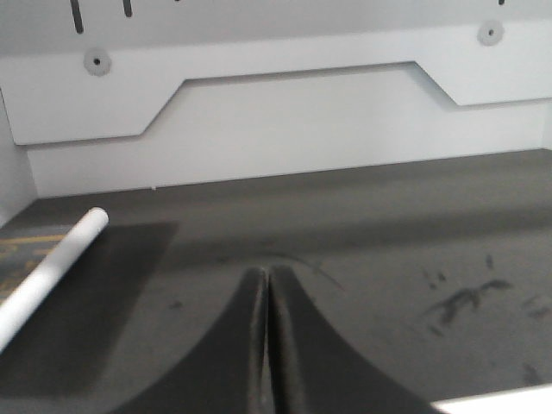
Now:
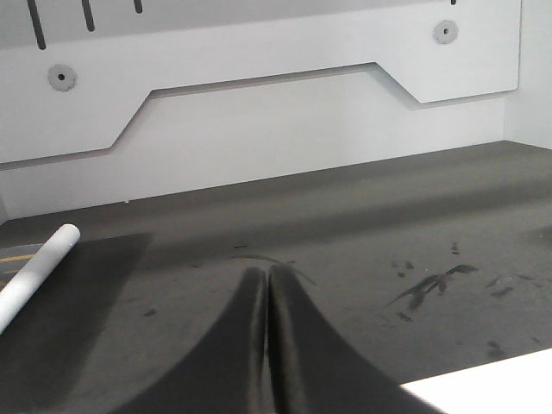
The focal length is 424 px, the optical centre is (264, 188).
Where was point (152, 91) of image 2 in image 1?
[185, 81]
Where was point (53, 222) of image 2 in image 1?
[82, 205]
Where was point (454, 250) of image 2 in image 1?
[488, 264]
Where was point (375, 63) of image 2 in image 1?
[414, 62]
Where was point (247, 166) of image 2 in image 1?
[275, 160]
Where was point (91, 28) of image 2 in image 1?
[129, 14]
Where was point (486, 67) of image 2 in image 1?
[530, 72]
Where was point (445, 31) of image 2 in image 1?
[490, 32]
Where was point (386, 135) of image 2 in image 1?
[420, 137]
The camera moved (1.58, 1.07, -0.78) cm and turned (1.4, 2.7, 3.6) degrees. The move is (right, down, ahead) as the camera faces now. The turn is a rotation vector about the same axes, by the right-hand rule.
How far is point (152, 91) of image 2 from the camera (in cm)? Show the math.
In image 1: (185, 81)
Lens distortion: small
With the camera's turn undone = (185, 81) rotated by (-1.4, -2.7, -3.6) degrees = (158, 97)
Disparity in x = 158 − 152 = 6 px, too small to triangulate
Depth ≈ 92.2 cm
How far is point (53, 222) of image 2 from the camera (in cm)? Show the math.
In image 1: (82, 205)
Lens distortion: small
With the camera's turn undone = (82, 205) rotated by (-1.4, -2.7, -3.6) degrees = (59, 228)
Disparity in x = 59 − 53 = 6 px, too small to triangulate
Depth ≈ 88.9 cm
